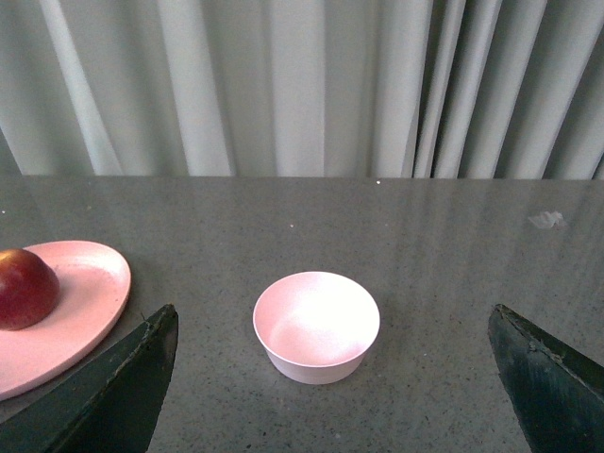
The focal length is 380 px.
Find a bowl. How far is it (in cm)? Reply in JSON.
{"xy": [316, 325], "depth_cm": 40.8}
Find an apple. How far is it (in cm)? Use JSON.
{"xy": [23, 289], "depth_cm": 37.9}
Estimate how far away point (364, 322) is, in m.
0.385
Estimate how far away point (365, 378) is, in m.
0.353
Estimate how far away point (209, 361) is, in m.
0.367
